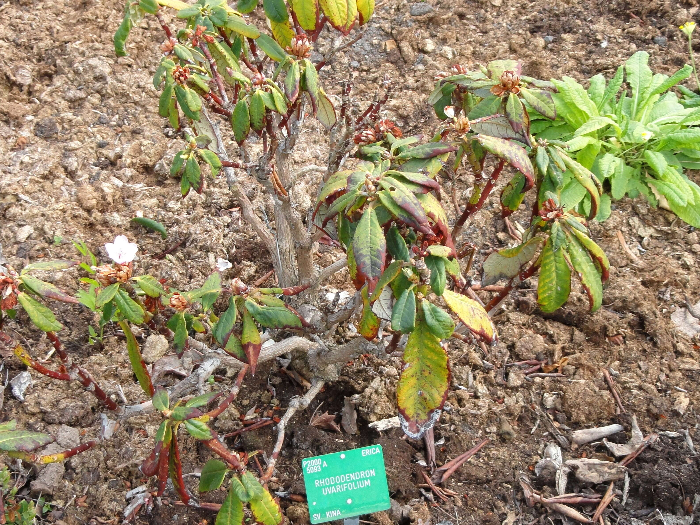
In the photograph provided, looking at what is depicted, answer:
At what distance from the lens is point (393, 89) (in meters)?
3.34

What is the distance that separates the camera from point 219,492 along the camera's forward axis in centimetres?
217

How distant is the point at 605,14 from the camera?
12.1 ft

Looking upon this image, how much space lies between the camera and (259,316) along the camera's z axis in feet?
5.17

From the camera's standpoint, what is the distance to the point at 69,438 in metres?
2.25

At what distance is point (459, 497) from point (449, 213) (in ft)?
4.54

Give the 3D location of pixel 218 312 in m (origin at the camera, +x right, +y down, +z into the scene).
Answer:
(-0.53, 0.20, 2.60)

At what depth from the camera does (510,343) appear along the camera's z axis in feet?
8.52

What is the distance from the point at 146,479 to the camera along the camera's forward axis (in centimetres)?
217

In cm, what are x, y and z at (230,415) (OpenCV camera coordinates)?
(-42, 54, 231)

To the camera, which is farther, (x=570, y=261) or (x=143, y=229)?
(x=143, y=229)

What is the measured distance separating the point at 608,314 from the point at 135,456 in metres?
1.89

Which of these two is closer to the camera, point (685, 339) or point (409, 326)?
point (409, 326)

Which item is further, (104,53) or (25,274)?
(104,53)

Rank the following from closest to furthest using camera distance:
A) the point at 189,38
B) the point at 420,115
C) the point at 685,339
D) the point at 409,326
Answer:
the point at 409,326 < the point at 189,38 < the point at 685,339 < the point at 420,115

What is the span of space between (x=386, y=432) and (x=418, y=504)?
262mm

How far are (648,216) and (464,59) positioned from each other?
123 cm

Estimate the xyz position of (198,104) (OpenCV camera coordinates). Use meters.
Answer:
(-0.40, -0.42, 1.68)

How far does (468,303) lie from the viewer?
163 cm

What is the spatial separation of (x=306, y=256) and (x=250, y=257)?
64cm

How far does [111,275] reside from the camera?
145 centimetres

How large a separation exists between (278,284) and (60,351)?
0.81 meters

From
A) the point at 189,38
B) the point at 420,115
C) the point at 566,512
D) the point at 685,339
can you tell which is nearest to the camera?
the point at 189,38
